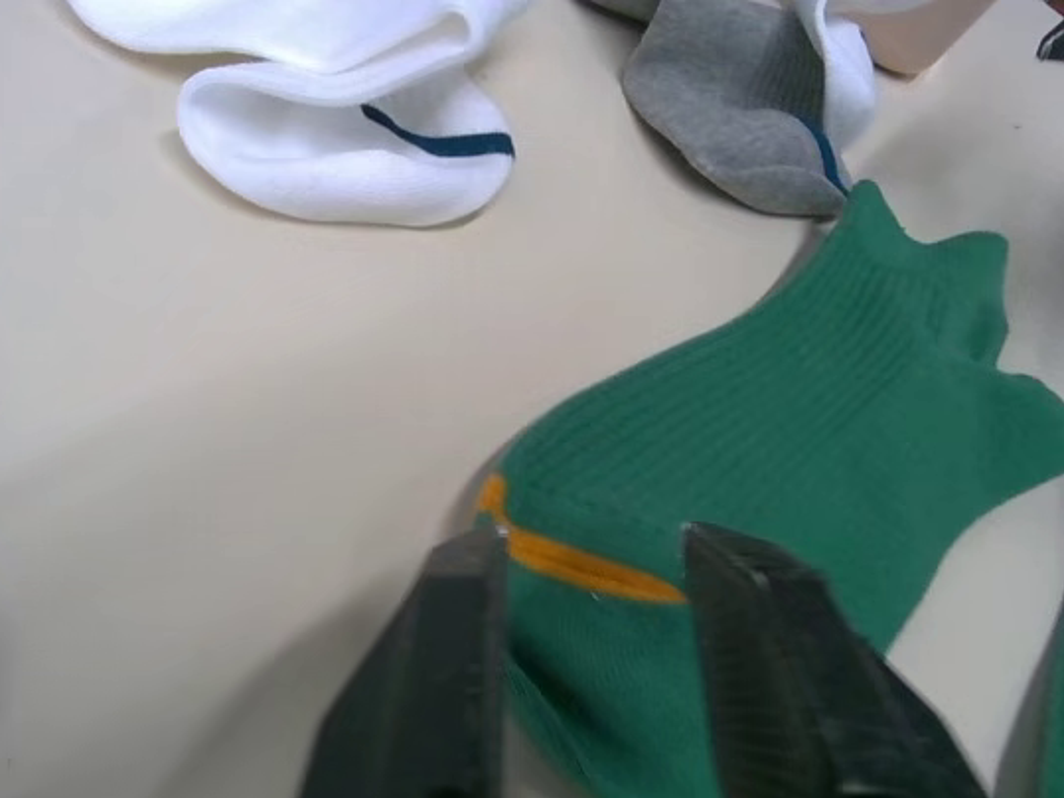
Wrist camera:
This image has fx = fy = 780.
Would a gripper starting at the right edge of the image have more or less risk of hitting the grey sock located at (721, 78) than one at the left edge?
more
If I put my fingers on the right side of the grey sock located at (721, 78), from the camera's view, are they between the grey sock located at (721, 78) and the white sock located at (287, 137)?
no
